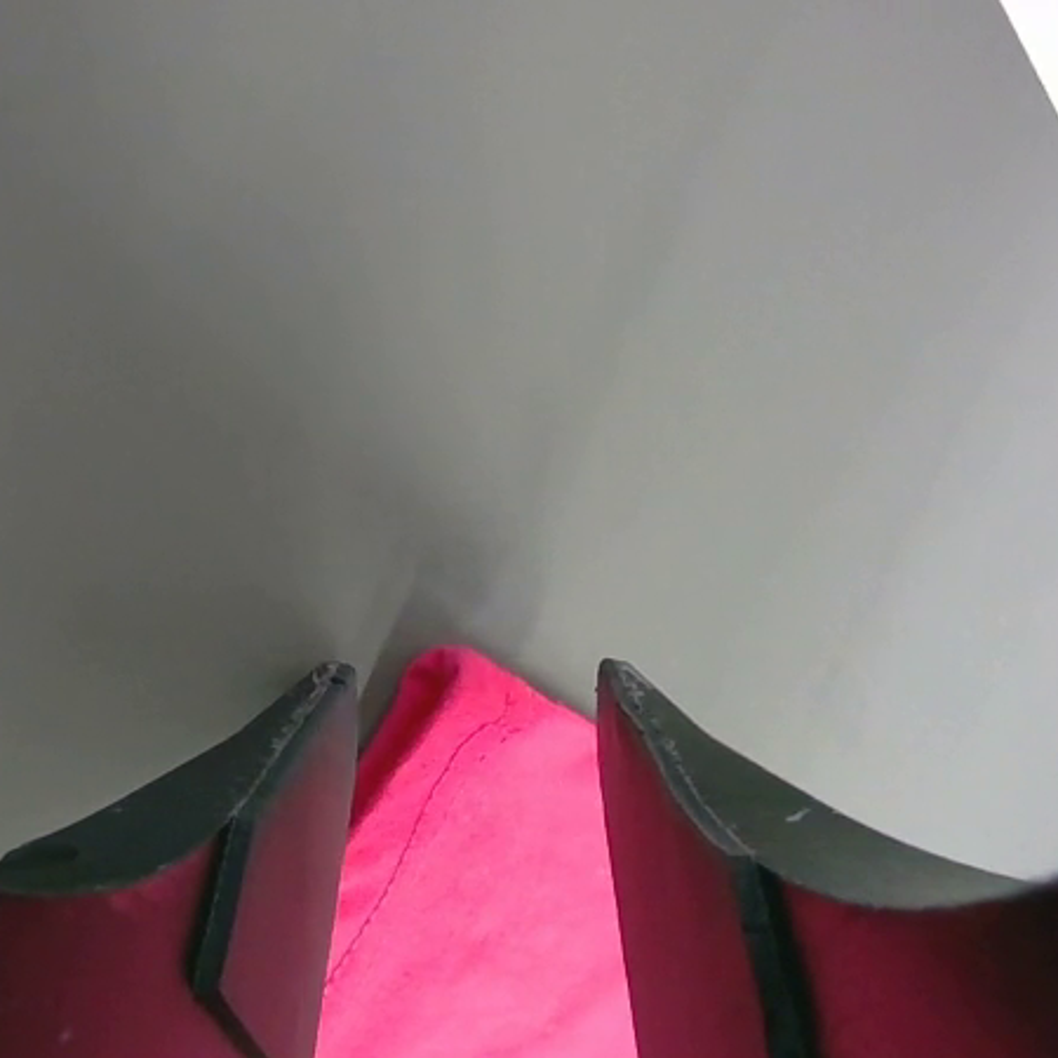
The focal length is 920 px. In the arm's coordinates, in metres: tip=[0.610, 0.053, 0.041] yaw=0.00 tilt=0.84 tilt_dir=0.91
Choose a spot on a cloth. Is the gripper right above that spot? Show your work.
Cloth: at (478, 1009)
Spot straight below the gripper: (438, 666)
Error right in the picture: about 0.013 m
Error up in the picture: about -0.081 m
Picture right, in the arm's axes = (cos(yaw), sin(yaw)) = (cos(0.00), sin(0.00)) = (1.000, 0.000)
Picture up, in the arm's axes = (-sin(yaw), cos(yaw)) = (0.000, 1.000)
Move = error right * picture right + error up * picture up = 0.013 * (1.000, 0.000) + (-0.081) * (0.000, 1.000) = (0.013, -0.081) m
Target = tip + move = (0.610, 0.053) + (0.013, -0.081) = (0.623, -0.028) m
Distance to move = sqrt(0.013^2 + (-0.081)^2) = 0.082 m
Lined up (within 0.02 m)? 0.082 >= 0.02, so no
